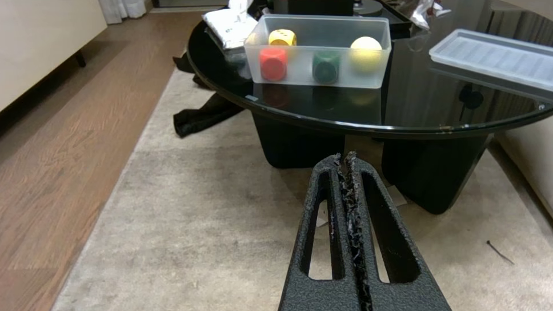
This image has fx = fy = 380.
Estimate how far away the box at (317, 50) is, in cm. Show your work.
Real size ≈ 24.9 cm
Edges: (245, 48), (390, 53)
Size in the image = √((390 − 245)² + (53 − 48)²) = 145 px
Distance = focal length × real size / size in the image = 380 × 24.9 / 145 = 65.3 cm
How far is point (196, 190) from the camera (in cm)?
109.1
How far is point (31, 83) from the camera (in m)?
1.384
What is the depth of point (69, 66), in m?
1.781
